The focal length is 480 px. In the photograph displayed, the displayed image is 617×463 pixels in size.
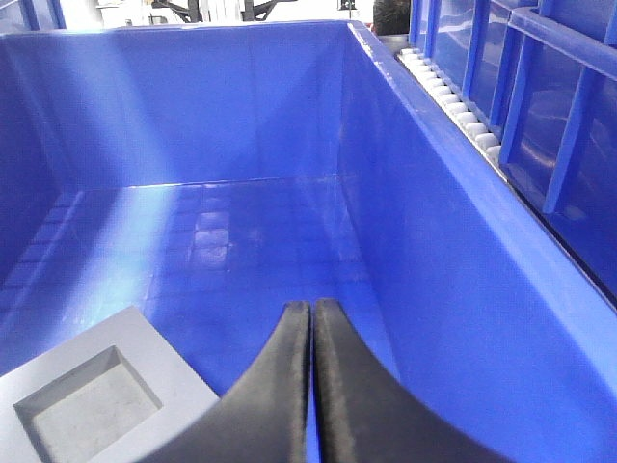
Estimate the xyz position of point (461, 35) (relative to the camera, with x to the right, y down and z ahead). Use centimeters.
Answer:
(23.1, -27.2, 72.3)

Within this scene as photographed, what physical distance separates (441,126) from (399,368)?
0.168 metres

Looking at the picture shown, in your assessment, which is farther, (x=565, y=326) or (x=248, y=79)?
(x=248, y=79)

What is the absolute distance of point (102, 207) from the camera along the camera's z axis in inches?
20.05

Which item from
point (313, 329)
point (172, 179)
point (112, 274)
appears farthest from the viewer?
point (172, 179)

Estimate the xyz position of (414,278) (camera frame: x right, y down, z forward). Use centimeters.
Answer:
(6.4, 3.7, 28.6)

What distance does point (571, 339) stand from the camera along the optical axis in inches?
5.45

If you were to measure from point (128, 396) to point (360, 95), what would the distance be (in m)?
0.292

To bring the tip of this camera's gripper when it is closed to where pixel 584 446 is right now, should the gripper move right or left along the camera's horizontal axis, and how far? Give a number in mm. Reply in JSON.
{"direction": "right", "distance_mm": 77}

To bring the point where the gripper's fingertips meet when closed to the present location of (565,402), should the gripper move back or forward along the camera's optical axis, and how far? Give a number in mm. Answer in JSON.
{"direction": "forward", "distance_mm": 22}

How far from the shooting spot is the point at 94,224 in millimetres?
485

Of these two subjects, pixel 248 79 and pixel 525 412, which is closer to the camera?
pixel 525 412

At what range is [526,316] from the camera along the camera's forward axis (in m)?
0.161

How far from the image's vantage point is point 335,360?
87mm

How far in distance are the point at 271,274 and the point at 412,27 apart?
27.63 inches

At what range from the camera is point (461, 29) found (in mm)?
721

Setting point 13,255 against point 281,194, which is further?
point 281,194

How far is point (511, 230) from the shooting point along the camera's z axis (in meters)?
0.180

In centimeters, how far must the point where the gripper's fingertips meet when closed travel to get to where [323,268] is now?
30.1

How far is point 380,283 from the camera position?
370mm

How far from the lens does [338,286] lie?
401 mm

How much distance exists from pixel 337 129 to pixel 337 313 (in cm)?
43.3

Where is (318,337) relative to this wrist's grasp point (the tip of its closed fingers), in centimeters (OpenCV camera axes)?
(0.2, -0.5, -2.3)

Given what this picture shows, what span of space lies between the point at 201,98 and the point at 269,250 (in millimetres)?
177

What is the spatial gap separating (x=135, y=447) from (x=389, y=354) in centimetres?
19.0

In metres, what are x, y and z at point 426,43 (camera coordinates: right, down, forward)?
(0.216, -0.314, 0.874)

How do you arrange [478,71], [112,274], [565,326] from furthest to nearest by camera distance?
[478,71] > [112,274] > [565,326]
